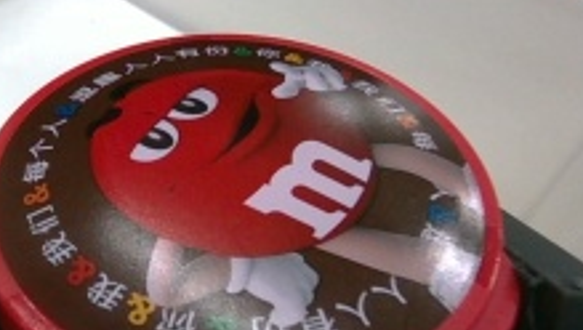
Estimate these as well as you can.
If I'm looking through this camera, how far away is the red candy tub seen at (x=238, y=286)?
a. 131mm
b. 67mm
b
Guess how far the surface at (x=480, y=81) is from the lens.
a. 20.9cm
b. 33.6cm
a
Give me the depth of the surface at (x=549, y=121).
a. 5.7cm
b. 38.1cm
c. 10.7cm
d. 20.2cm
d
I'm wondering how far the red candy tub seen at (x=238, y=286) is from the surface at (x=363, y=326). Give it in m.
0.015m
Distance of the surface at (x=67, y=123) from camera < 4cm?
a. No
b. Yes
a
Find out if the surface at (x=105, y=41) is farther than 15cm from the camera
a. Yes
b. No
a
